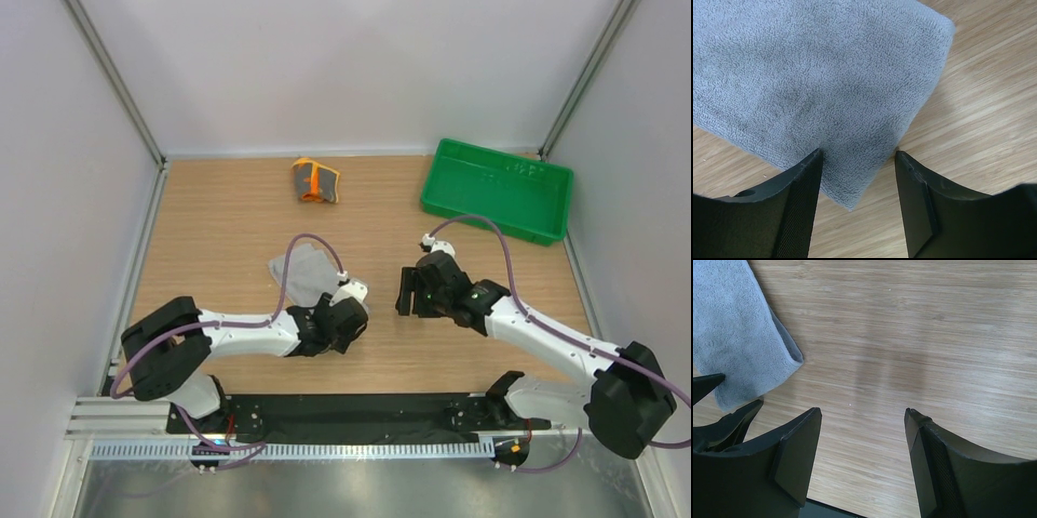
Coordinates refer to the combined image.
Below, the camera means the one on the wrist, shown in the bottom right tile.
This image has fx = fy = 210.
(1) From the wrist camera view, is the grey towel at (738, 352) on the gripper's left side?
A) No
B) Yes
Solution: B)
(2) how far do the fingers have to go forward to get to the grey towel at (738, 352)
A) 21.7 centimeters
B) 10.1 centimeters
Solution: B)
